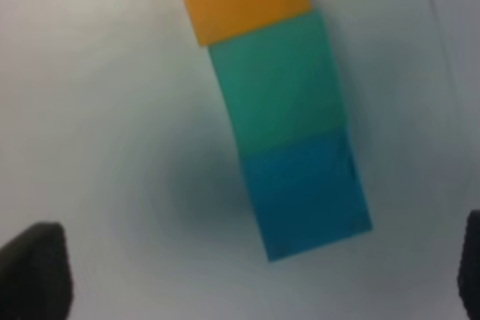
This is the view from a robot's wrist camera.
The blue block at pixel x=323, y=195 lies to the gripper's right.
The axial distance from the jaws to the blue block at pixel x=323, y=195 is 8.2 cm.
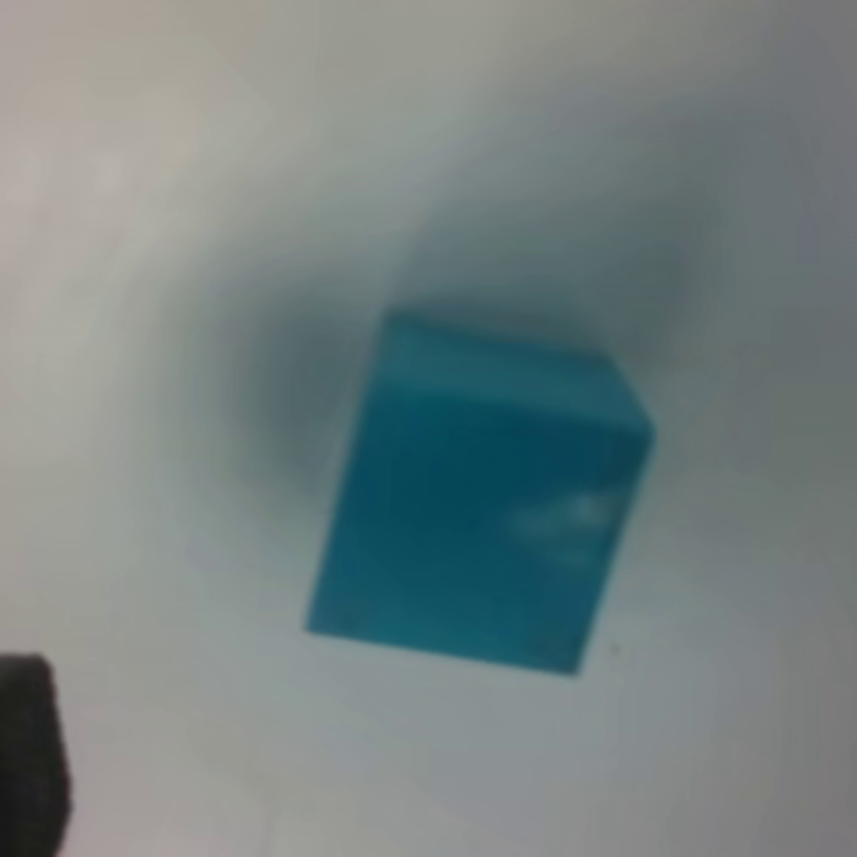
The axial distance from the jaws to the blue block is 3.3 cm.
